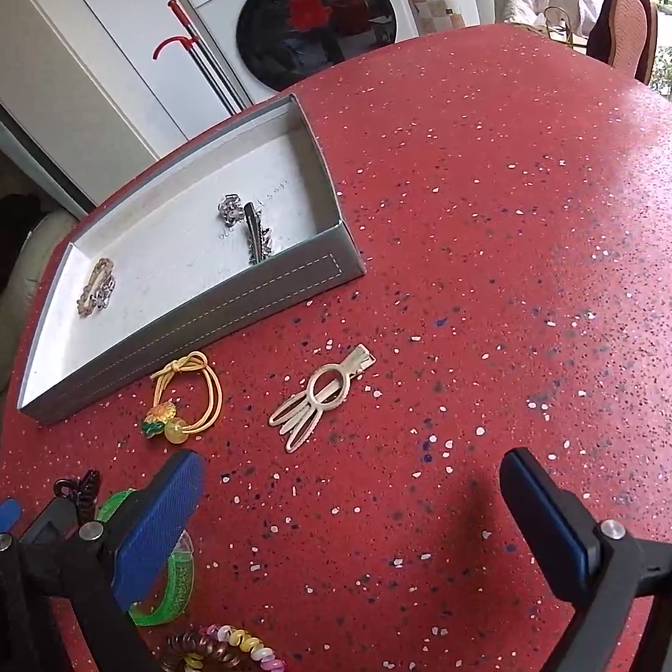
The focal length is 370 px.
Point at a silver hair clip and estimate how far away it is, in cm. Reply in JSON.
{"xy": [322, 396], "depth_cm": 15.9}
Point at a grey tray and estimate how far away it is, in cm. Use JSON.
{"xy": [217, 315], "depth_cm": 18.1}
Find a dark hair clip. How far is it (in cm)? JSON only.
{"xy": [256, 234], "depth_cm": 21.4}
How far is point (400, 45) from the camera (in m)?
0.345
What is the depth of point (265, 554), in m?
0.137
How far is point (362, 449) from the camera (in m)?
0.146
